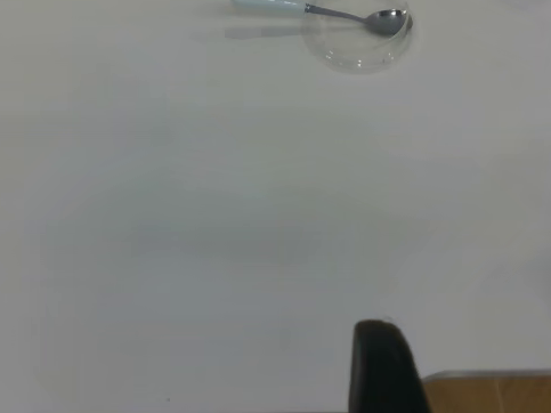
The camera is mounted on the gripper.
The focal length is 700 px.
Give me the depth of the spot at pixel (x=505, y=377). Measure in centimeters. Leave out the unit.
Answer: 48.1
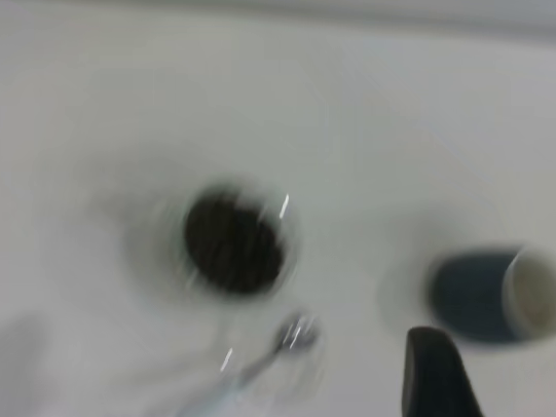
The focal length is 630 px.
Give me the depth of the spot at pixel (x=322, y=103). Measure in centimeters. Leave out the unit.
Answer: 56.4
